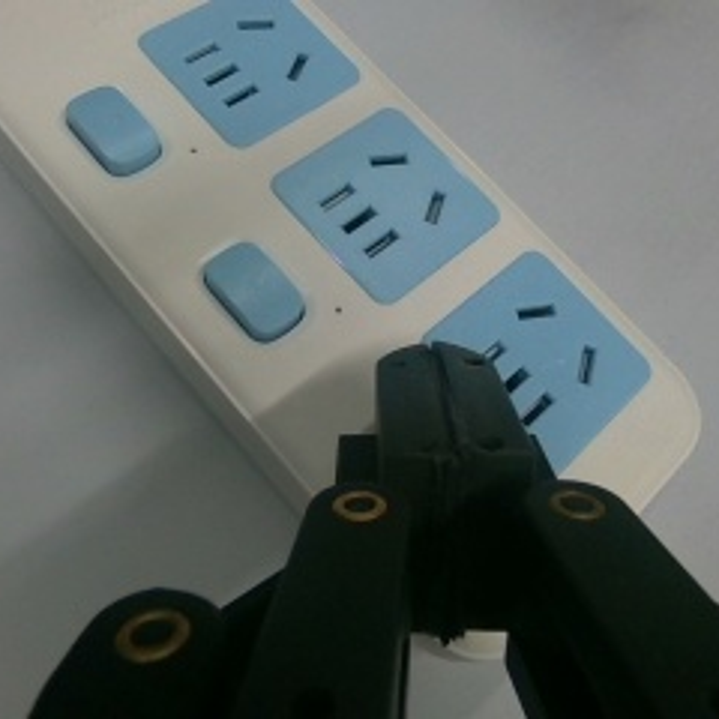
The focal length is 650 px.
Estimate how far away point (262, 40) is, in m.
0.134
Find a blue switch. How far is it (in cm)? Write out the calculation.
Location: (256, 292)
Endpoints: (217, 256), (289, 328)
Size in the image = √((289 − 217)² + (328 − 256)²) = 102 px
Real size ≈ 1.8 cm
Distance from the camera = focal length × real size / size in the image = 650 × 1.8 / 102 = 11.5 cm
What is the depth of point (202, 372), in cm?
11.4
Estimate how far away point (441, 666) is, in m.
0.127
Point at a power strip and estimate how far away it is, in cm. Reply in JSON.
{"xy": [292, 226], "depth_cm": 12.1}
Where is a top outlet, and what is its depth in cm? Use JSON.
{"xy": [247, 58], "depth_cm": 13.2}
